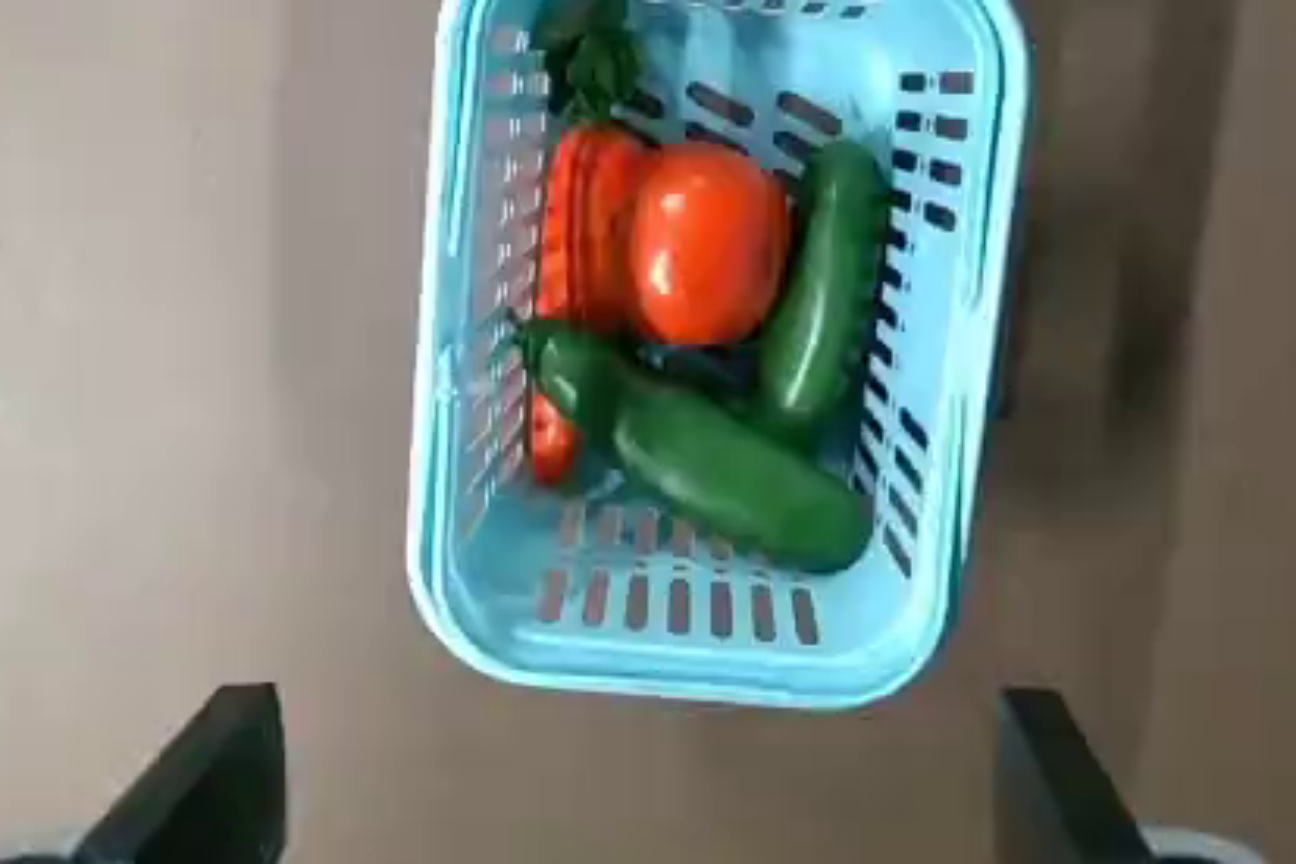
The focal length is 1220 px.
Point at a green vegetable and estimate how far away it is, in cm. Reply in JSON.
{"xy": [671, 439], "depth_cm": 50.7}
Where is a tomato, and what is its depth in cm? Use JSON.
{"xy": [705, 245], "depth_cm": 49.5}
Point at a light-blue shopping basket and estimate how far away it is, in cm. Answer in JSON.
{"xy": [790, 36], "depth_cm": 55.1}
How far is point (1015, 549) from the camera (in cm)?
59.5
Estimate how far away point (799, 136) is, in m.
0.559
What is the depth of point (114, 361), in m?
0.570
